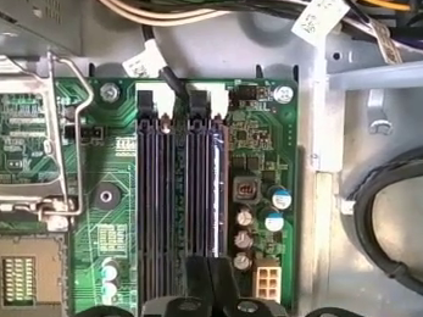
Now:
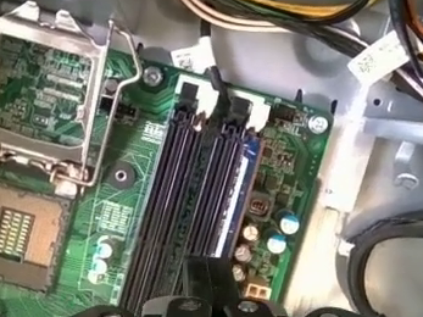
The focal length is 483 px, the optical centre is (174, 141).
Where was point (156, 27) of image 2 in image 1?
[103, 43]
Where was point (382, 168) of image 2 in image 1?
[361, 119]
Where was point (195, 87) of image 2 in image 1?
[149, 92]
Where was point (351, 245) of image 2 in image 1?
[352, 202]
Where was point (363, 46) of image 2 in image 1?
[305, 7]
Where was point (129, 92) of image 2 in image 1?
[92, 113]
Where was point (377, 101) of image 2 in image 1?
[336, 55]
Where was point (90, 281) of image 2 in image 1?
[106, 305]
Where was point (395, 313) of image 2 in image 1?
[415, 258]
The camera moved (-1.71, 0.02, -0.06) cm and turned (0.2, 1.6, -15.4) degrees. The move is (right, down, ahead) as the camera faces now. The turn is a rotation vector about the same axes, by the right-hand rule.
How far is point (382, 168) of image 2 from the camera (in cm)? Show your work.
Same point in image 1: (361, 119)
Lens distortion: small
With the camera's turn undone = (361, 119) rotated by (-0.2, -1.6, 15.4) degrees = (345, 169)
Parallax in x = 345 - 382 = -37 px
Pixels from centre = 345 - 174 = 171 px
Depth = (focal length × move right - pixels from centre × move ahead) / parallax = (483 × (-1.71) - 171 × (-0.06)) / (-37) = (-825.93 - (-10.26)) / (-37) = -815.67 / (-37) = 22.0 cm
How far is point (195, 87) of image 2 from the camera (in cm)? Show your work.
Same point in image 1: (149, 92)
Lens distortion: small
With the camera's turn undone = (149, 92) rotated by (-0.2, -1.6, 15.4) degrees = (149, 87)
Parallax in x = 149 - 195 = -46 px
Pixels from centre = 149 - 174 = -25 px
Depth = (focal length × move right - pixels from centre × move ahead) / parallax = (483 × (-1.71) - (-25) × (-0.06)) / (-46) = (-825.93 - 1.5) / (-46) = -827.43 / (-46) = 18.0 cm
